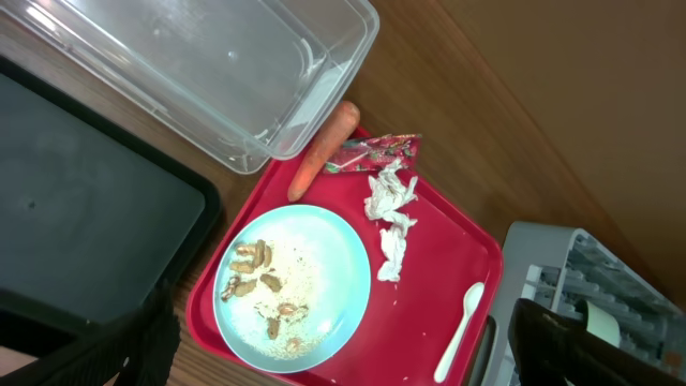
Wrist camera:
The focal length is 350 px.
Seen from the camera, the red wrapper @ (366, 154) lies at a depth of 0.436 m.
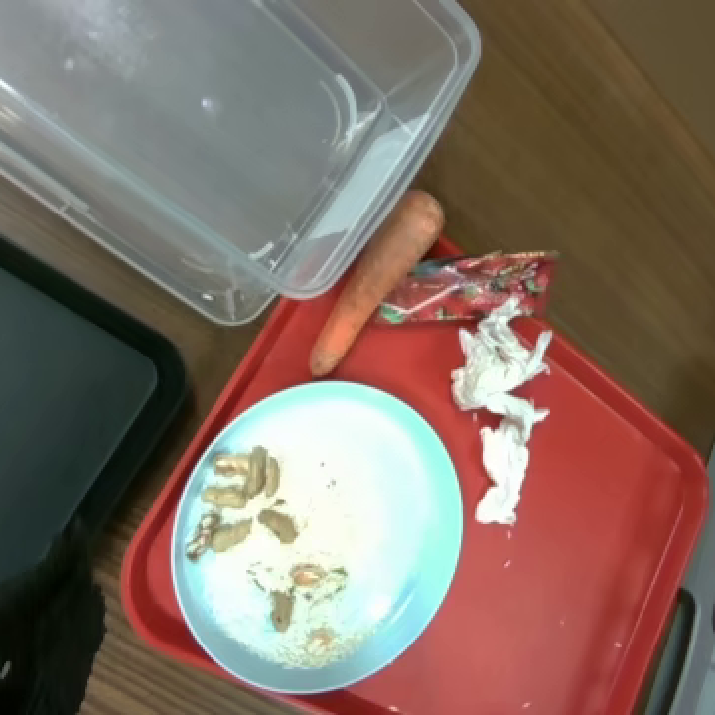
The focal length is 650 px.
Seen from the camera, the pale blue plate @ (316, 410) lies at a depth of 0.396 m.
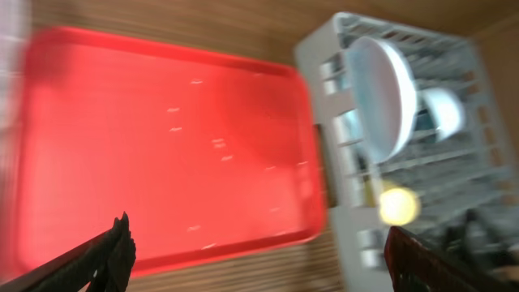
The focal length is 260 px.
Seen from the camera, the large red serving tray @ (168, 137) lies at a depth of 0.360 m.
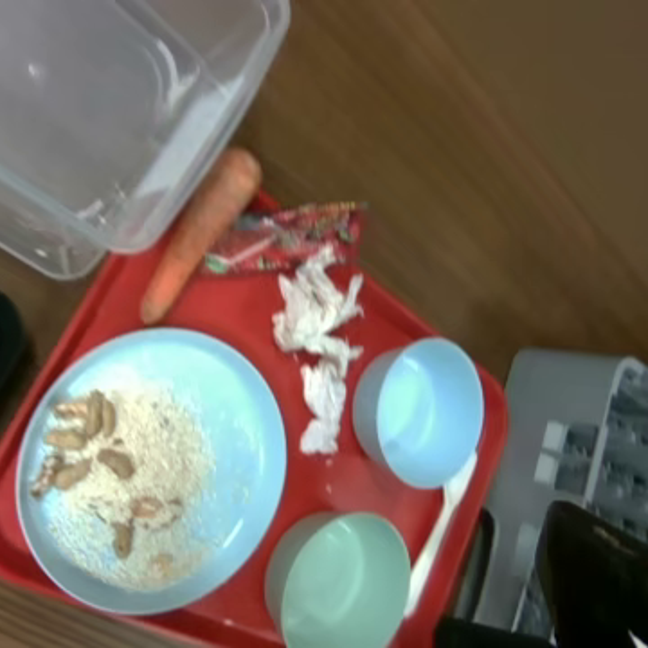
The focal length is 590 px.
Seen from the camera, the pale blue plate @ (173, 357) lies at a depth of 0.396 m.
